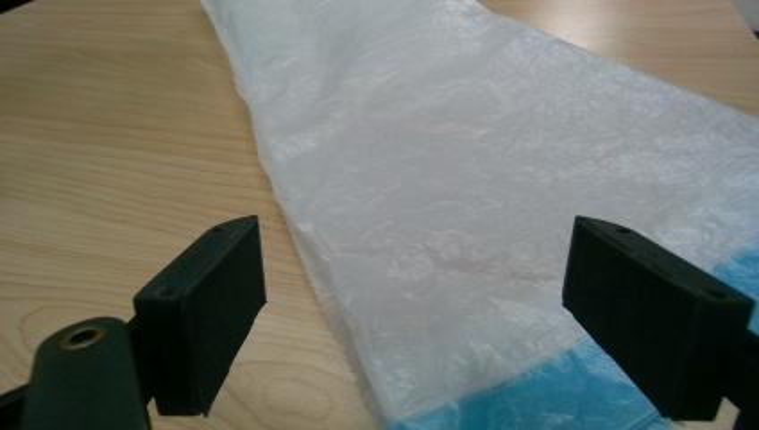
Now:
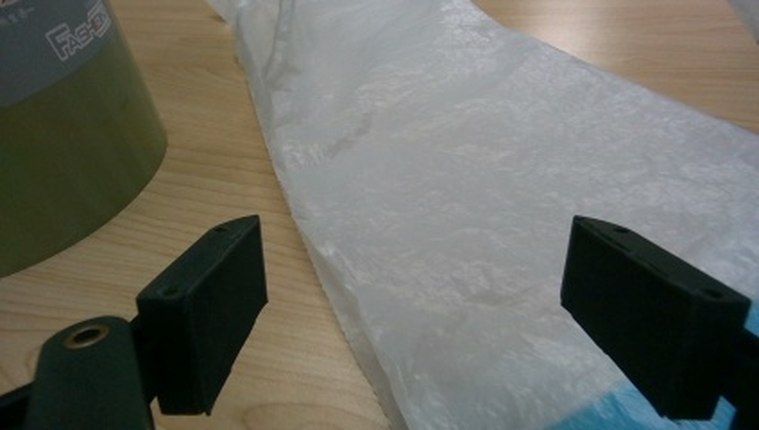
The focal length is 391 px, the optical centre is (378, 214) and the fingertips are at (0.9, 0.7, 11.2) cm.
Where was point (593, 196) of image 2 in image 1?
[568, 169]
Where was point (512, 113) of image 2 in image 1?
[494, 93]
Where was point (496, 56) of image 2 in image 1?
[482, 39]
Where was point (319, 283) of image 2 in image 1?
[296, 253]
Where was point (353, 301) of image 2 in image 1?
[328, 270]
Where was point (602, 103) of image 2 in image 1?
[582, 81]
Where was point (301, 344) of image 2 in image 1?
[277, 308]
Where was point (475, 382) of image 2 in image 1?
[438, 339]
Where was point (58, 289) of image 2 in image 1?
[52, 261]
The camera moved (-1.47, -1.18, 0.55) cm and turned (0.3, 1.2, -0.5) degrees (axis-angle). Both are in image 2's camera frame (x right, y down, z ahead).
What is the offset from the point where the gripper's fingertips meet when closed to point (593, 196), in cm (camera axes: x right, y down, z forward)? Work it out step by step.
Match in image 1: (568, 169)
Lens distortion: small
With the camera's turn undone = (568, 169) rotated by (-0.3, -1.2, 0.5) degrees = (558, 173)
Disparity in x = 558 - 593 = -35 px
Pixels from centre = 558 - 378 = 180 px
Depth = (focal length × move right - pixels from centre × move ahead) / disparity = (391 × (-1.47) - 180 × 0.55) / (-35) = (-574.77 - 99) / (-35) = -673.77 / (-35) = 19.3 cm
Right of the camera = (x - centre x) × depth / focal length = (593 - 378) × 19.3 / 391 = 10.6 cm
Down from the camera = (y - centre y) × depth / focal length = (196 - 214) × 19.3 / 391 = -0.9 cm
Offset = (right, down, depth) - fingertips = (10.6, -0.9, 19.3) - (0.9, 0.7, 11.2) = (9.7, -1.6, 8.1) cm
If I closed now, would that point be between the fingertips? no
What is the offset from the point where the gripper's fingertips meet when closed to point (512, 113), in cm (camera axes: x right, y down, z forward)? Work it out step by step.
Match in image 1: (494, 93)
Lens distortion: small
With the camera's turn undone = (494, 93) rotated by (-0.3, -1.2, 0.5) degrees = (486, 97)
Disparity in x = 486 - 512 = -26 px
Pixels from centre = 486 - 378 = 108 px
Depth = (focal length × move right - pixels from centre × move ahead) / disparity = (391 × (-1.47) - 108 × 0.55) / (-26) = (-574.77 - 59.4) / (-26) = -634.17 / (-26) = 24.4 cm
Right of the camera = (x - centre x) × depth / focal length = (512 - 378) × 24.4 / 391 = 8.4 cm
Down from the camera = (y - centre y) × depth / focal length = (113 - 214) × 24.4 / 391 = -6.3 cm
Offset = (right, down, depth) - fingertips = (8.4, -6.3, 24.4) - (0.9, 0.7, 11.2) = (7.5, -7.0, 13.2) cm
If I closed now, would that point be between the fingertips? no
